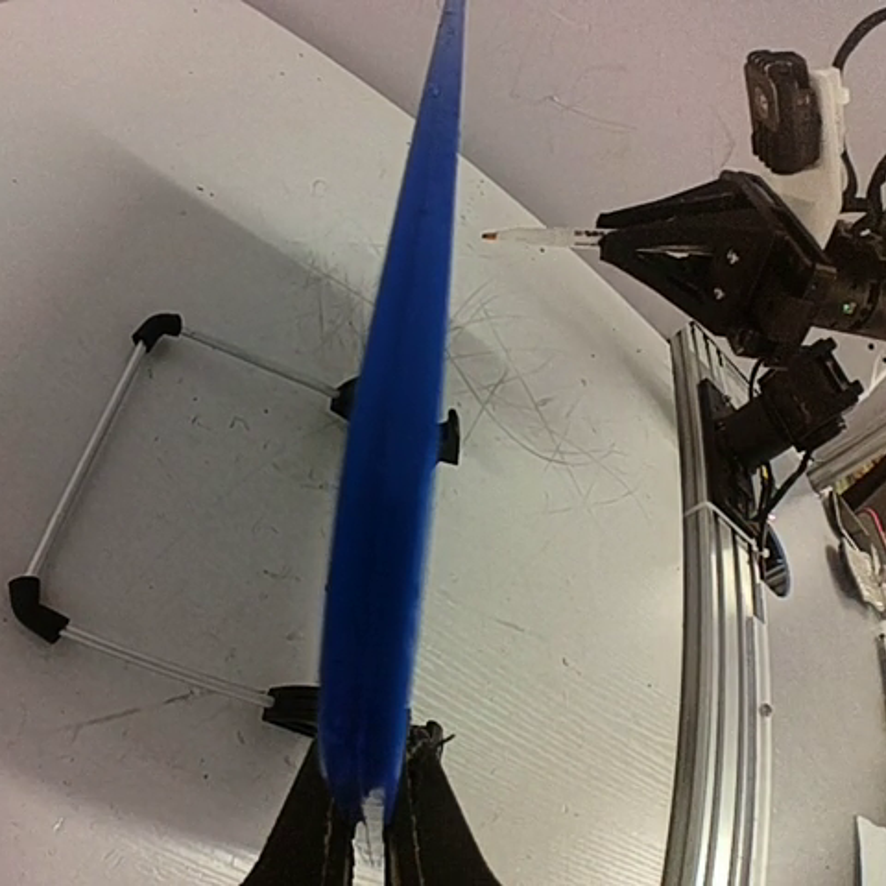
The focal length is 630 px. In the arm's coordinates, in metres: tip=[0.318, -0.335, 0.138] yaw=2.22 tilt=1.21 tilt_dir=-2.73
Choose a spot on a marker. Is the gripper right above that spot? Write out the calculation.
Marker: at (562, 239)
Going straight down, the gripper lands at: (170, 801)
Gap right in the picture ≈ 0.107 m
Gap up in the picture ≈ 0.237 m
Picture right, in the arm's axes = (cos(yaw), sin(yaw)) = (cos(2.22), sin(2.22)) = (-0.605, 0.797)
Picture up, in the arm's axes = (-sin(yaw), cos(yaw)) = (-0.797, -0.605)
Move = gap right * picture right + gap up * picture up = 0.107 * (-0.605, 0.797) + 0.237 * (-0.797, -0.605) = (-0.254, -0.058) m
Target = tip + move = (0.318, -0.335) + (-0.254, -0.058) = (0.064, -0.393) m
Length of the move = sqrt((-0.254)^2 + (-0.058)^2) = 0.261 m
Lined up (within 0.02 m)? 0.261 >= 0.02, so no
